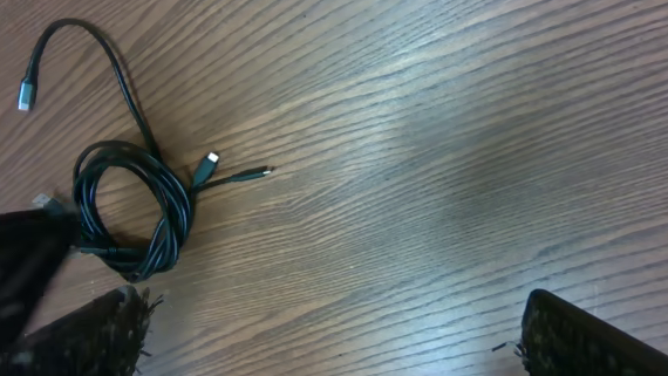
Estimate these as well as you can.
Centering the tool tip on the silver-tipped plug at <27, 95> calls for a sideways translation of 30.3 cm left.
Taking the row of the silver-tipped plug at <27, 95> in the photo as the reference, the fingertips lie below it.
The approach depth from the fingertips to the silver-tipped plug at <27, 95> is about 28.4 cm.
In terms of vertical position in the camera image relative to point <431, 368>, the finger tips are further up.
